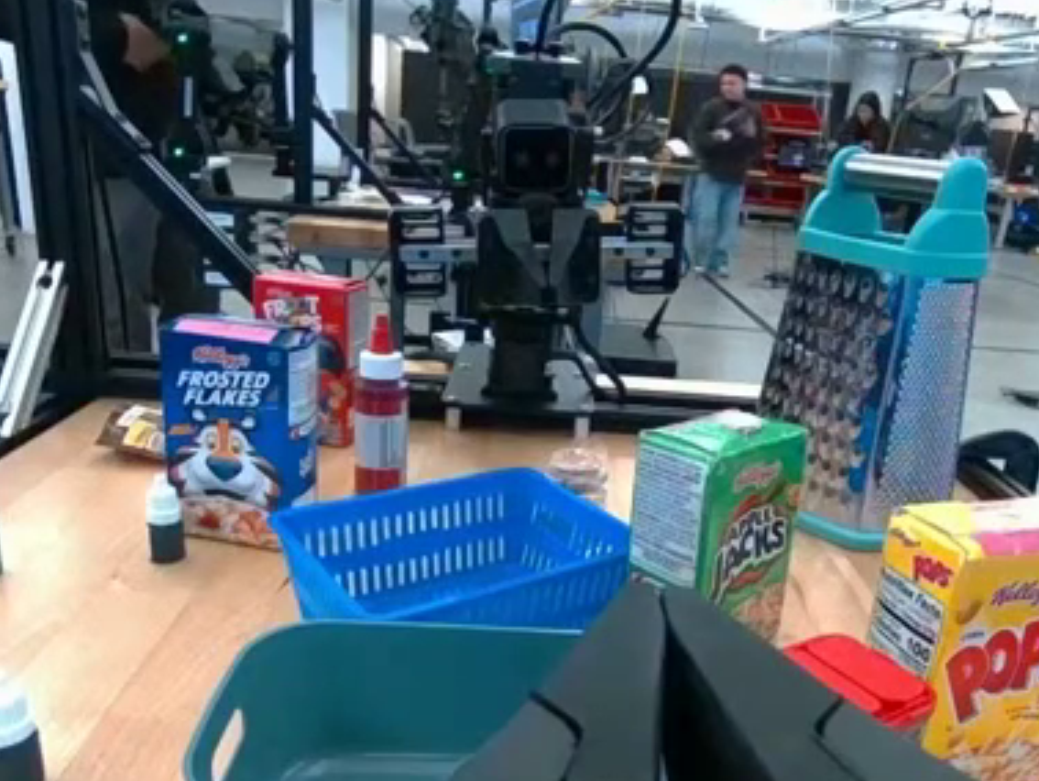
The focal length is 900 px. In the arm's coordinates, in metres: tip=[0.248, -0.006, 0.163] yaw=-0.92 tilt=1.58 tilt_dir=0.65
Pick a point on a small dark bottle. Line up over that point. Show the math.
Small dark bottle: at (9, 741)
Where the gripper would land: below the picture
Gap right in the picture ≈ -0.197 m
Gap up in the picture ≈ 0.162 m
Picture right, in the arm's axes = (cos(yaw), sin(yaw)) = (cos(-0.92), sin(-0.92)) = (0.606, -0.796)
Picture up, in the arm's axes = (-sin(yaw), cos(yaw)) = (0.796, 0.606)
Move = gap right * picture right + gap up * picture up = -0.197 * (0.606, -0.796) + 0.162 * (0.796, 0.606) = (0.010, 0.255) m
New position = tip + move = (0.248, -0.006) + (0.010, 0.255) = (0.258, 0.249) m
Distance to move = sqrt(0.010^2 + 0.255^2) = 0.255 m
Lined up already (within 0.02 m)? 0.255 >= 0.02, so no
